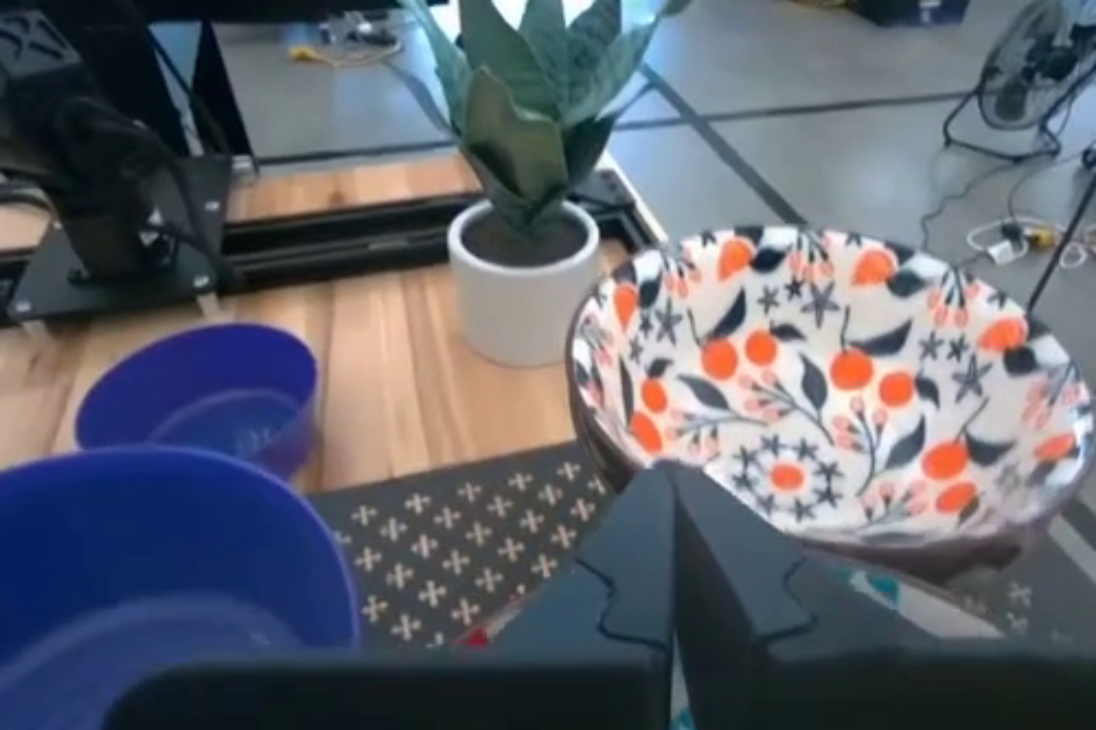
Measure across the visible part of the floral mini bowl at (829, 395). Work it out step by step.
True span ≈ 11.8 cm
Opposite edges: (576, 311), (1090, 468)
Span in the image = √((1090 - 576)² + (468 - 311)²) = 537 px
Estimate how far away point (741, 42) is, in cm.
359.2
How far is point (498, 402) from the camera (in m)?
0.45
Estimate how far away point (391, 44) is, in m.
3.06
